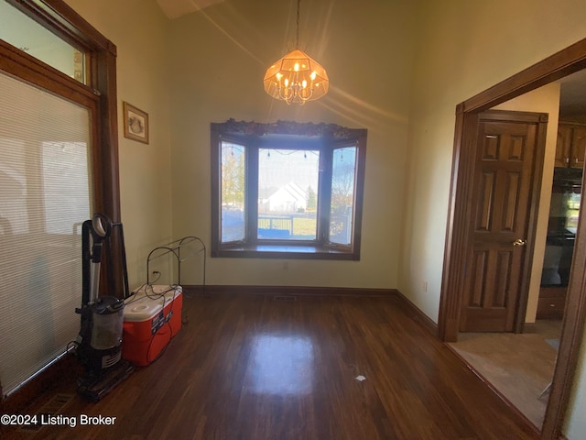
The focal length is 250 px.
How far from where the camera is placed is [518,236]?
257 centimetres

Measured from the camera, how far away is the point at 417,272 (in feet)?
9.67

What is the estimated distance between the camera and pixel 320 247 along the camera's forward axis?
3736mm

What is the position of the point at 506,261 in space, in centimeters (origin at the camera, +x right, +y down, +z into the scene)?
(223, 43, 260)

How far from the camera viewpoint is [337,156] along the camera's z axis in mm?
3648

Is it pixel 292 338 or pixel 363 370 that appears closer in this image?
pixel 363 370

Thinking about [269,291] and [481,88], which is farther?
[269,291]

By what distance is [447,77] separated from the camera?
8.14ft

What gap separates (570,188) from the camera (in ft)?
9.15

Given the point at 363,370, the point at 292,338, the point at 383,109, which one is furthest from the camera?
the point at 383,109

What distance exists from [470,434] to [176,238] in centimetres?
334

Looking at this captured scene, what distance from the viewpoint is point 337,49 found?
3.16 meters

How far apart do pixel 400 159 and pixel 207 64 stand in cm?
275

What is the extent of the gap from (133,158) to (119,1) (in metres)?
1.34

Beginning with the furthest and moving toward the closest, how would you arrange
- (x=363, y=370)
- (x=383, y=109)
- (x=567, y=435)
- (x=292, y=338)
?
1. (x=383, y=109)
2. (x=292, y=338)
3. (x=363, y=370)
4. (x=567, y=435)

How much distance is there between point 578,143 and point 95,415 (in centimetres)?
509

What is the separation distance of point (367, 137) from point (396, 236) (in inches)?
55.2

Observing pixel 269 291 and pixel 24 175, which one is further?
pixel 269 291

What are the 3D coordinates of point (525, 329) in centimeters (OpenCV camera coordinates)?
(248, 117, 267)

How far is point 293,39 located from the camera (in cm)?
318

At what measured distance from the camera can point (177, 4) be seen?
9.45 ft

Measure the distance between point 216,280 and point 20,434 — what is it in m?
2.11

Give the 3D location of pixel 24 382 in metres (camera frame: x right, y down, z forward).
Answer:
(-1.70, 1.03, 1.58)
